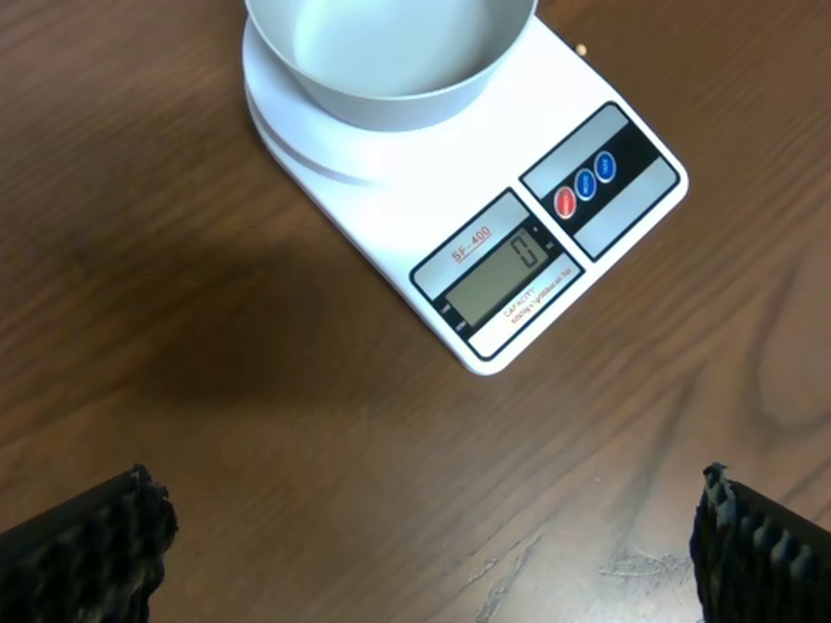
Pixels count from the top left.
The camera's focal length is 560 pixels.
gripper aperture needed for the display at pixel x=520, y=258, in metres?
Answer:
about 0.020 m
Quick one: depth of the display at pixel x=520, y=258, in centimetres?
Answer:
about 26.9 cm
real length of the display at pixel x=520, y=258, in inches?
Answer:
about 2.0 in
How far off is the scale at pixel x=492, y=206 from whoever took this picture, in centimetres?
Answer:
about 27.0 cm
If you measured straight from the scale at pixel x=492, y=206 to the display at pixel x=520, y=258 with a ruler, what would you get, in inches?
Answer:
about 1.1 in
